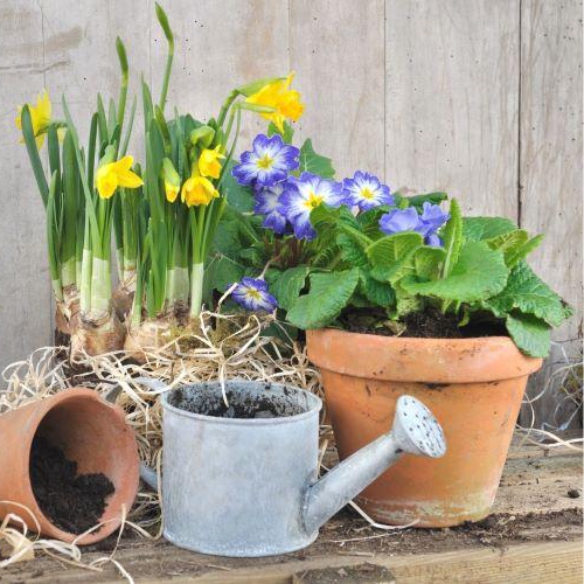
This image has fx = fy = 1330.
Looking at the picture, what's the actual width of the terracotta flower pot at (x=447, y=394)? 146 mm
The metal watering can at (x=263, y=465): how wide? 99 mm
Length of the pot rim at (x=416, y=354)? 138 mm
How long is the metal watering can at (x=263, y=465) at its longest point? 175 mm
How distant is the pot rim at (x=416, y=354) from the metal watering can at (x=263, y=465)? 113 mm
